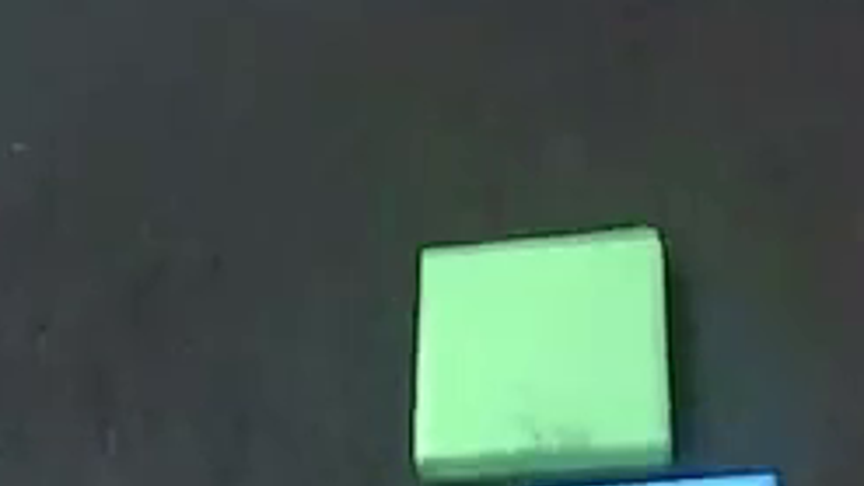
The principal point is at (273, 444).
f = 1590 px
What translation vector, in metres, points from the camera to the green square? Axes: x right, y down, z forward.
(0.037, -0.009, 0.220)
